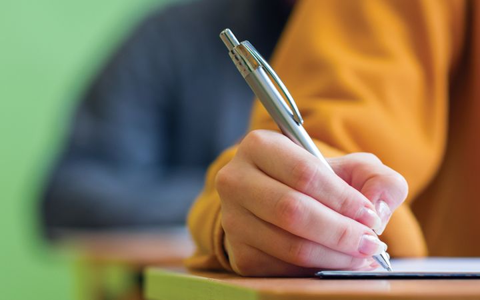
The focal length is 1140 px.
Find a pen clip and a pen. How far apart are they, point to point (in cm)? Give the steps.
Pen clip: at (277, 81), depth ≈ 53.6 cm
Pen: at (276, 101), depth ≈ 52.5 cm
Difference in the image plane ≈ 1.0 cm
Depth difference = 53.6 - 52.5 = 1.1 cm
Total distance = sqrt(difference in the image plane^2 + depth difference^2) = sqrt(1.0^2 + 1.1^2) = 1.5 cm
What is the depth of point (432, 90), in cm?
79.5
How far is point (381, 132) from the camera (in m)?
0.725
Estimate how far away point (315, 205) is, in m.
0.500
